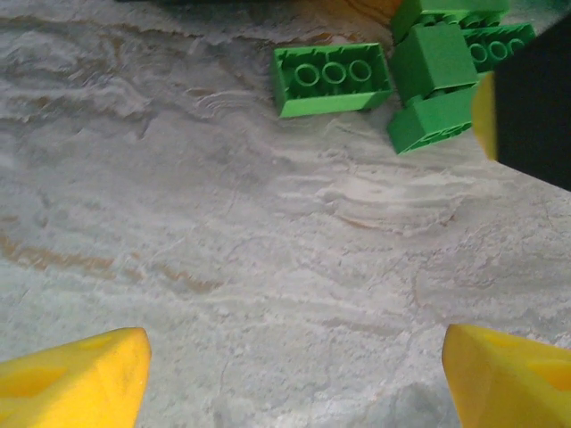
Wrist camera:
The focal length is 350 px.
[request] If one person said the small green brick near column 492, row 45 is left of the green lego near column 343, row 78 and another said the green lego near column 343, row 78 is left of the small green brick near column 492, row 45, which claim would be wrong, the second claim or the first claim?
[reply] The first claim
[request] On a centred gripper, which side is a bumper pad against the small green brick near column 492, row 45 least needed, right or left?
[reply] Left
